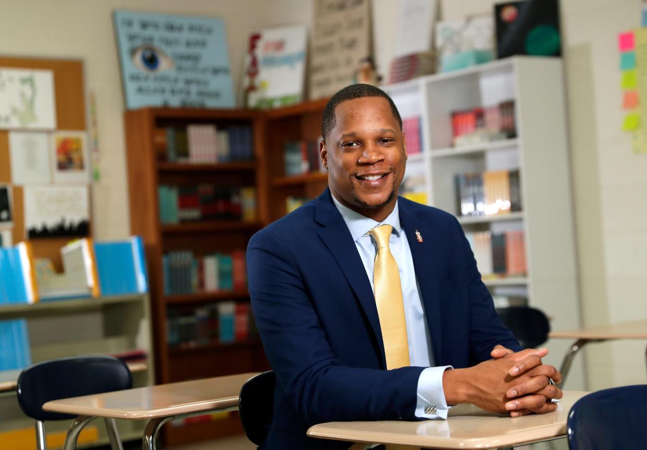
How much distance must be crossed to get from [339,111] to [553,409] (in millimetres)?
852

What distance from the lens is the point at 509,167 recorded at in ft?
16.5

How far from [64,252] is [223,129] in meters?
1.50

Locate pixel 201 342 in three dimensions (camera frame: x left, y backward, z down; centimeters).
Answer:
(84, -603, 82)

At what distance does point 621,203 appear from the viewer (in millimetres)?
4598

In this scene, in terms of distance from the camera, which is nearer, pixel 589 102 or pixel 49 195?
pixel 589 102

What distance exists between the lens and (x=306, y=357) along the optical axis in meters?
1.90

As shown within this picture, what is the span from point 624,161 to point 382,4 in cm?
217

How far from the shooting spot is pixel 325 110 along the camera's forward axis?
2223 mm

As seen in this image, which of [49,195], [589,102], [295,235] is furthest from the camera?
[49,195]

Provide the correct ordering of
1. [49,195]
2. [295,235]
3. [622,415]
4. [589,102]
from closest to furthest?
[622,415] < [295,235] < [589,102] < [49,195]

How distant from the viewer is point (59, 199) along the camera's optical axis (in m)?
5.68

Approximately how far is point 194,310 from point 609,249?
2.81 metres

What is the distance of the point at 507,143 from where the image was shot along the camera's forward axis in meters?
4.74

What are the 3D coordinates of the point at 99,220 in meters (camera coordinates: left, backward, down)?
(1.51, -5.86, -0.03)

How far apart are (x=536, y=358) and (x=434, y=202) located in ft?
10.9

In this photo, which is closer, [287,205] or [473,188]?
[473,188]

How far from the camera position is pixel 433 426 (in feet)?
5.48

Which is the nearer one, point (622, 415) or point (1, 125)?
point (622, 415)

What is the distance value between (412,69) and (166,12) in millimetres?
2027

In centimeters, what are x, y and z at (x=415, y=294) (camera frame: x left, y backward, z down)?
(-22, -213, 17)

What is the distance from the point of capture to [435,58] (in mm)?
5379

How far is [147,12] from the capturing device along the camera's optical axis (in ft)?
20.3
